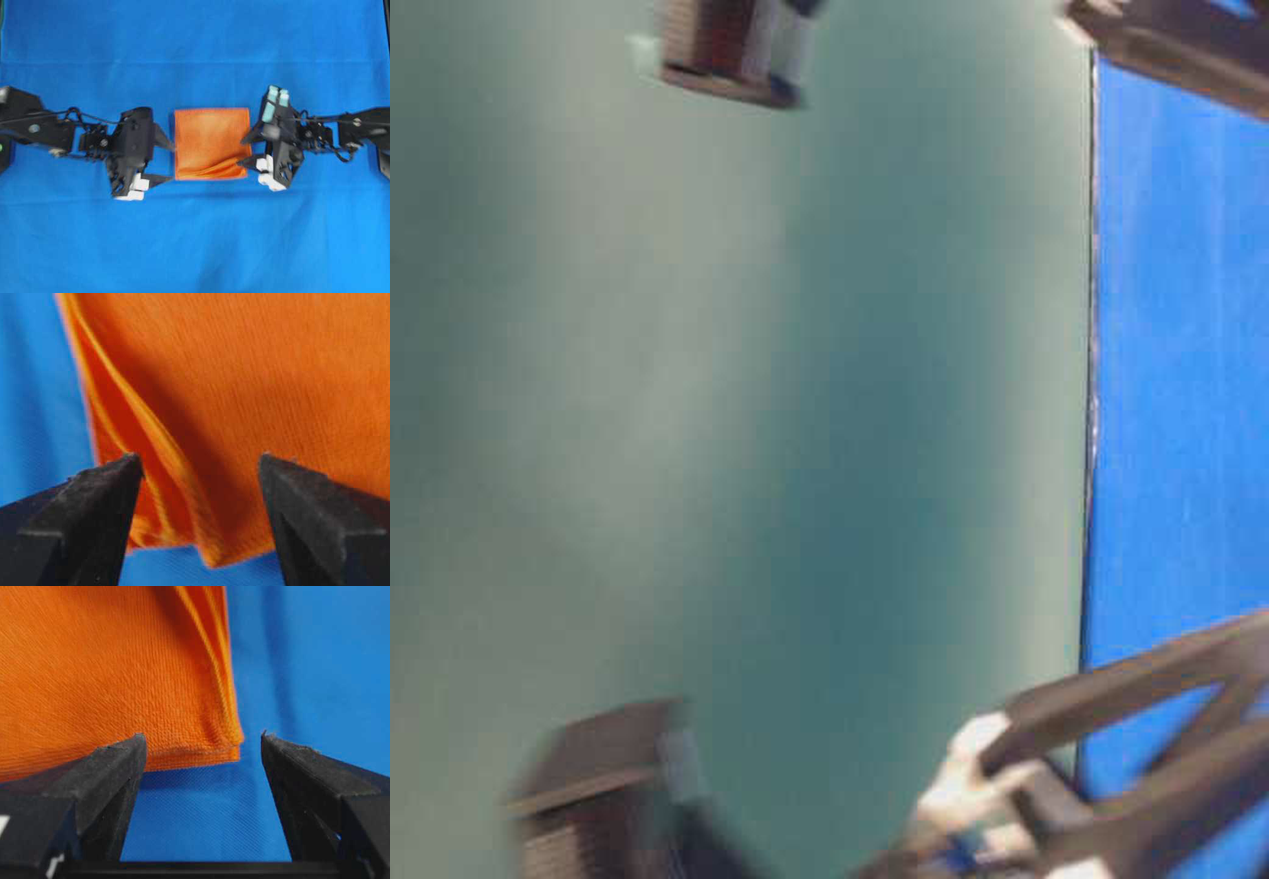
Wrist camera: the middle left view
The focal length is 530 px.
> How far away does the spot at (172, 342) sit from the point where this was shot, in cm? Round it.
Close to 22 centimeters.
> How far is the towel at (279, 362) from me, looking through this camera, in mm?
Somewhere near 207 millimeters.
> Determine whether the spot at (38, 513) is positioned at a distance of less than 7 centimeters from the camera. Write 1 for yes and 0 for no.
0
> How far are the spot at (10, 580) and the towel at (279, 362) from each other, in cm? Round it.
About 15 centimeters.
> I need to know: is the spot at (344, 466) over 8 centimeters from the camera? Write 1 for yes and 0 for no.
1
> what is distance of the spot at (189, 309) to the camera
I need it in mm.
I'd say 217 millimeters.
